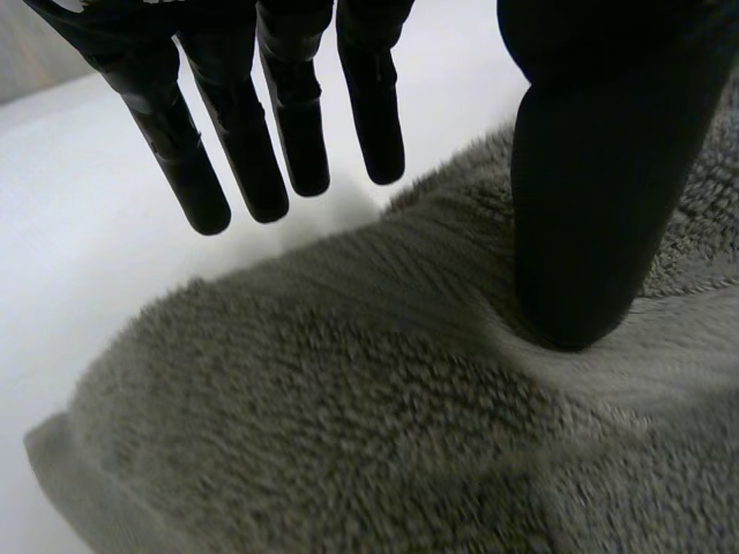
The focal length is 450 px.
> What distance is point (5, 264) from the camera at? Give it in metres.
roughly 0.274 meters
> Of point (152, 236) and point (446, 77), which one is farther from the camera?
point (446, 77)
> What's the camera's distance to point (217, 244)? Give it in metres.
roughly 0.253 meters
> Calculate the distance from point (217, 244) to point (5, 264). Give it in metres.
roughly 0.139 meters
